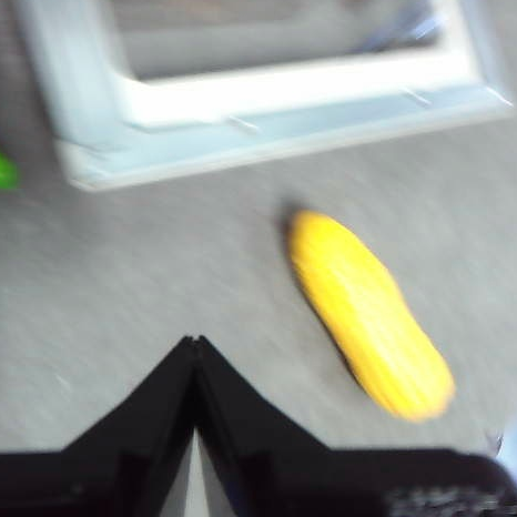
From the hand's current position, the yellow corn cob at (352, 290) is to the right.
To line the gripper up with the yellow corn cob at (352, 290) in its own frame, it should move 8.6 cm right and 4.6 cm down.
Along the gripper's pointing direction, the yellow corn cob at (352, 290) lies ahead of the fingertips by 14.7 cm.
